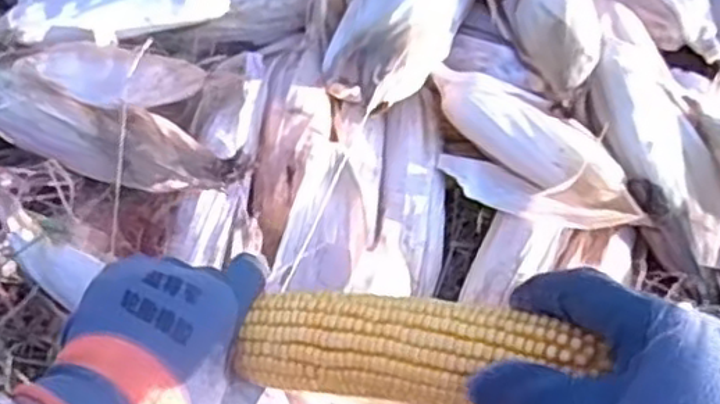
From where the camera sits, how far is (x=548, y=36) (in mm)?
752

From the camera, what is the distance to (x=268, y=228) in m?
0.71

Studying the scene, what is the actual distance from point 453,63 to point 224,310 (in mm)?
434

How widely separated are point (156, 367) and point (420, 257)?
363mm

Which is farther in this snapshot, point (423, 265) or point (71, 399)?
point (423, 265)

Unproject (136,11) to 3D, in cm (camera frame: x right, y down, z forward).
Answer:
(-20.7, -17.6, 74.1)

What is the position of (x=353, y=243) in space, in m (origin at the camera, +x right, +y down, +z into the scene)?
(-0.006, 0.033, 0.683)

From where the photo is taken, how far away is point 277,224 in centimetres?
70.8

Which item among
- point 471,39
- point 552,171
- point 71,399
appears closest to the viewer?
point 71,399

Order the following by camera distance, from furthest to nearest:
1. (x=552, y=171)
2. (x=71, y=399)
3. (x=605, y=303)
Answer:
1. (x=552, y=171)
2. (x=71, y=399)
3. (x=605, y=303)

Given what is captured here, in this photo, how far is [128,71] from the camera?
2.369 ft

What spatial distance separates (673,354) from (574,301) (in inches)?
1.92

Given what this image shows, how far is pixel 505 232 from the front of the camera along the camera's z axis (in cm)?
73.7

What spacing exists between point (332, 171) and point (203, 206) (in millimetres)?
114

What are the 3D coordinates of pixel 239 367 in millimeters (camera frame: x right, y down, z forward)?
(-61, 82, 423)

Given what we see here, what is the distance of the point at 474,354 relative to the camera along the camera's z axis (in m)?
0.37

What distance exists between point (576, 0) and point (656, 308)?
52.8cm

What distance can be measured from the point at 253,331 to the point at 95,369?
0.08m

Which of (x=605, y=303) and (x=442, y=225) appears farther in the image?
(x=442, y=225)

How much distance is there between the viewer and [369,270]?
2.222 ft

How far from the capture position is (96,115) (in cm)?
69.7

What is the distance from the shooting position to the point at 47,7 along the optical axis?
74.9cm

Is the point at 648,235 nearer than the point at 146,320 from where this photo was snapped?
No
